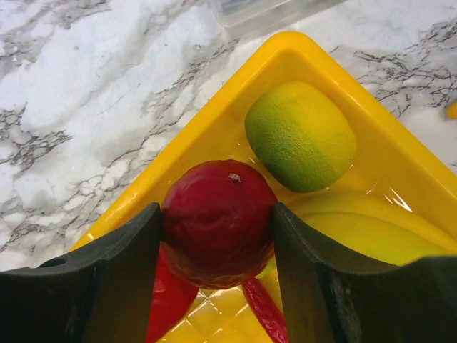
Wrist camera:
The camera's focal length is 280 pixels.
What's the grasp width for the red fruit near [218, 239]? Roughly 5 cm.
